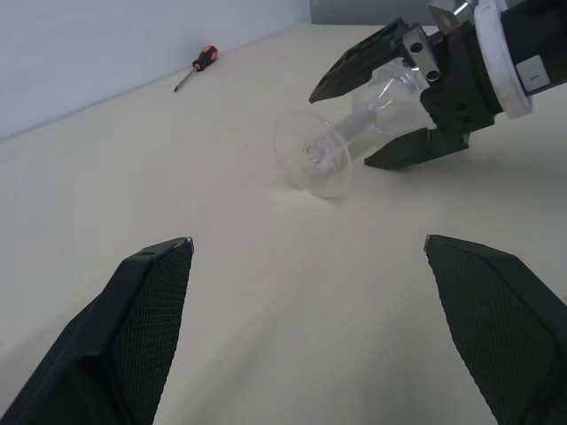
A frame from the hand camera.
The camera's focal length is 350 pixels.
Quick one: pixel 190,212 nearer the lens than pixel 294,244?

nope

depth of pixel 530,32

approximately 6.7 inches

Does pixel 300,166 lie beyond 7.3 inches of the camera?

yep

Need depth of pixel 147,409 from the camera.

approximately 2.8 inches

